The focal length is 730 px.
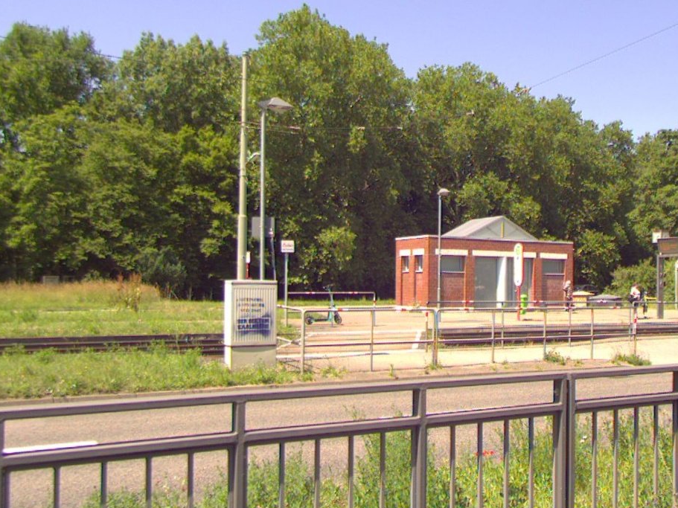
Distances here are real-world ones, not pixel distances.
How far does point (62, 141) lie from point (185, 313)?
135 ft

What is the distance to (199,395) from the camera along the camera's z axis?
407 inches

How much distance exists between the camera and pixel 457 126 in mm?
66515

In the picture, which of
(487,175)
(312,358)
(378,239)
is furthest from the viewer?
(487,175)

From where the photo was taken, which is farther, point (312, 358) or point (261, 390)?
point (312, 358)

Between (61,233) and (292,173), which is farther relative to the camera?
(292,173)

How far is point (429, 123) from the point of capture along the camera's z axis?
218ft

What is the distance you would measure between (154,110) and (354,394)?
53.9 metres

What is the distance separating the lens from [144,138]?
53.4 metres

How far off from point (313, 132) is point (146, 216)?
518 inches

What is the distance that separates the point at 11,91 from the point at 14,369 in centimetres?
5932

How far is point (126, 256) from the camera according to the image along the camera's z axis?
48.5m

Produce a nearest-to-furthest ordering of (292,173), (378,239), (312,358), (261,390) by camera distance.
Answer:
(261,390) < (312,358) < (292,173) < (378,239)

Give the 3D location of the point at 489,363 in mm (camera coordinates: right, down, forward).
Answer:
(2683, 1875, 12797)

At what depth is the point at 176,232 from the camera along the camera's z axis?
2188 inches

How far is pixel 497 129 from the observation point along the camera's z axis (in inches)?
2910

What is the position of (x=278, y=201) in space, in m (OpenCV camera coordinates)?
(-4.32, -3.71, 54.89)

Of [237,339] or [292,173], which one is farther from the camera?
[292,173]

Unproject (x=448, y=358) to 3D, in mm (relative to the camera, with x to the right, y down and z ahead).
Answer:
(2044, 1853, 13413)

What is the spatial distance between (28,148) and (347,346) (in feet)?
170

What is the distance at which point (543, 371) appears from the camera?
13.0 m

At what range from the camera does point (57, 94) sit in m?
64.8

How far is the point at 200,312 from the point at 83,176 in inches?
1209
